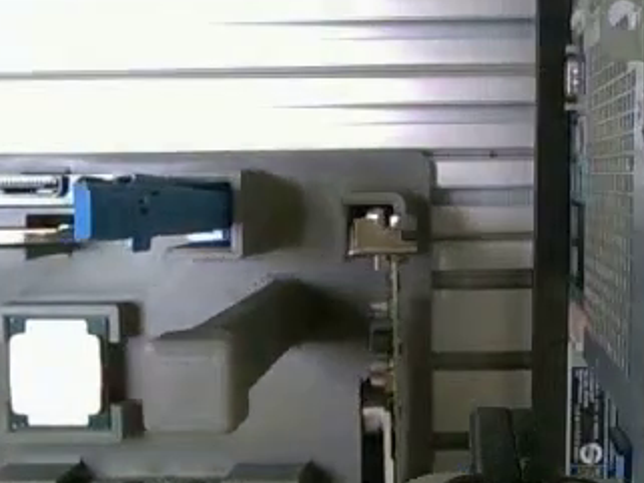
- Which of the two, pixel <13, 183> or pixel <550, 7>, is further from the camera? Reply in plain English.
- Pixel <550, 7> is further away.
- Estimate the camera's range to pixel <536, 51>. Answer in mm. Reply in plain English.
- Somewhere near 335 mm.
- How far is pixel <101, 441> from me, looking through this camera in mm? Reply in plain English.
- Roughly 383 mm from the viewpoint.
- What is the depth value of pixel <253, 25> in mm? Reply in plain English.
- Depth: 372 mm.
